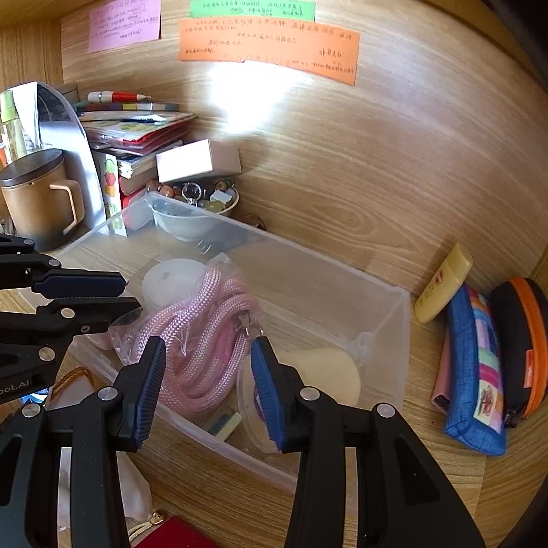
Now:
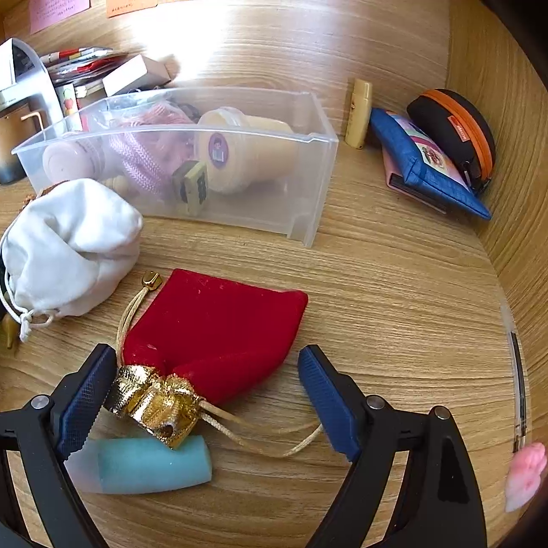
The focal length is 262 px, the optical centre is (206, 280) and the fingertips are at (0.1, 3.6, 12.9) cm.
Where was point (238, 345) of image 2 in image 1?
out of view
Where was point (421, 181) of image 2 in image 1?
[458, 435]
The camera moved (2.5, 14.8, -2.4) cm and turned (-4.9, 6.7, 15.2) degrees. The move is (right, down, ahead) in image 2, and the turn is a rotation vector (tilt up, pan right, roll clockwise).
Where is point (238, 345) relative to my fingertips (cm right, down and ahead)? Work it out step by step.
Same point in image 1: out of view, so can't triangulate
Depth by eye ~ 11.2 cm
Right of the camera = (x - centre x) * depth / focal length = (238 - 206) * 11.2 / 262 = 1.4 cm
Down from the camera = (y - centre y) * depth / focal length = (345 - 280) * 11.2 / 262 = 2.8 cm
Offset = (right, down, depth) - fingertips = (1.4, 2.8, 11.2) - (0.1, 3.6, 12.9) = (1.3, -0.8, -1.7) cm
Between the fingers? maybe
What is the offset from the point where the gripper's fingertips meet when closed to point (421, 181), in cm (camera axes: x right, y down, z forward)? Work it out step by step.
Same point in image 1: (458, 435)
Lens distortion: too large to triangulate
Depth by eye ~ 16.2 cm
Right of the camera ~ 19.2 cm
Down from the camera ~ -8.8 cm
Offset = (right, down, depth) - fingertips = (19.2, -8.8, 16.2) - (0.1, 3.6, 12.9) = (19.1, -12.4, 3.3) cm
Between the fingers? no
